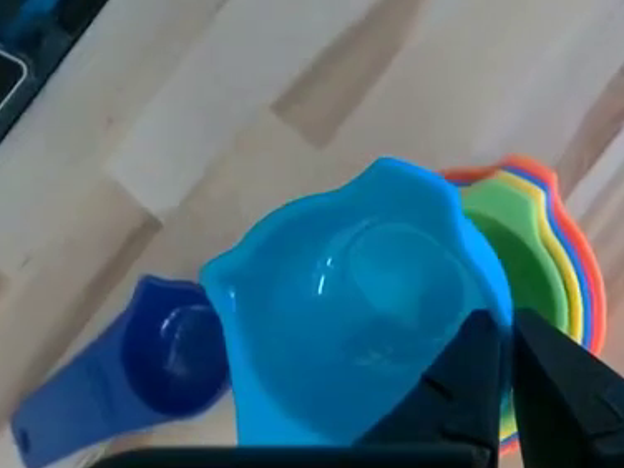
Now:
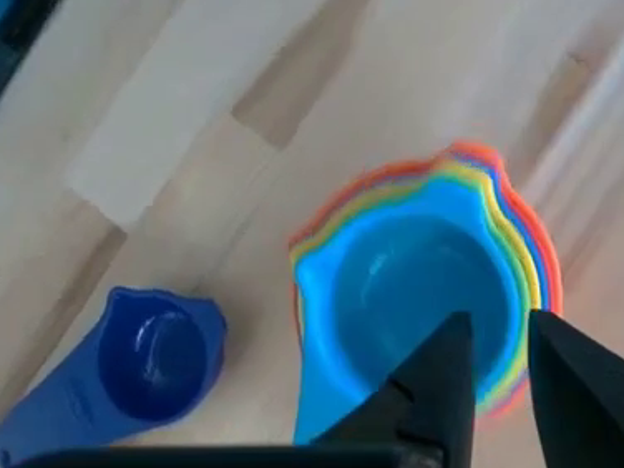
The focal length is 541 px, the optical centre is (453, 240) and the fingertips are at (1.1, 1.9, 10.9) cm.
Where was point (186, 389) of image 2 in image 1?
[207, 383]
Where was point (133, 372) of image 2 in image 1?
[156, 362]
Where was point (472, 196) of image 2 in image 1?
[523, 210]
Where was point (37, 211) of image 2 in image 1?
[75, 197]
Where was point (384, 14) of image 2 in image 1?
[435, 20]
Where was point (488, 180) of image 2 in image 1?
[541, 195]
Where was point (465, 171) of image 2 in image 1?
[518, 185]
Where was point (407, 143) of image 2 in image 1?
[451, 150]
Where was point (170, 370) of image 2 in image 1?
[192, 363]
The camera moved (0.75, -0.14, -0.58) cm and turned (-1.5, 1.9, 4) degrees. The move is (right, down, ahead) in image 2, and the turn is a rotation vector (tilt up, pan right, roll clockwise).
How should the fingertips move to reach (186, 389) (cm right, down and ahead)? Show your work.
Same point in image 1: (207, 383)
Lens distortion: small, but the parallax is too slight for a reliable depth
Depth by eye ≈ 21.5 cm
Right of the camera = (x − centre x) × depth ÷ focal length = (186 − 453) × 21.5 ÷ 541 = -10.6 cm
Down from the camera = (y − centre y) × depth ÷ focal length = (389 − 240) × 21.5 ÷ 541 = 5.9 cm
Offset = (right, down, depth) − fingertips = (-10.6, 5.9, 21.5) − (1.1, 1.9, 10.9) = (-11.7, 4.0, 10.6) cm
Between the fingers? no
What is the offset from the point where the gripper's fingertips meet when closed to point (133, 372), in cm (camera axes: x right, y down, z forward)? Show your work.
Same point in image 1: (156, 362)
Lens distortion: small
Corrected for the turn = (156, 362) rotated by (1.5, -1.9, -4) degrees = (143, 371)
Shift in x = 143 − 133 = 10 px
Pixels from centre = 143 − 453 = -310 px
Depth = (focal length × move right − pixels from centre × move ahead) ÷ shift = (541 × 0.75 − (-310) × (-0.58)) ÷ 10 = (405.75 − 179.8) ÷ 10 = 225.95 ÷ 10 = 22.6 cm
Right of the camera ≈ -13.5 cm
Down from the camera ≈ 5.6 cm
Offset = (right, down, depth) − fingertips = (-13.5, 5.6, 22.6) − (1.1, 1.9, 10.9) = (-14.6, 3.7, 11.7) cm
Between the fingers? no
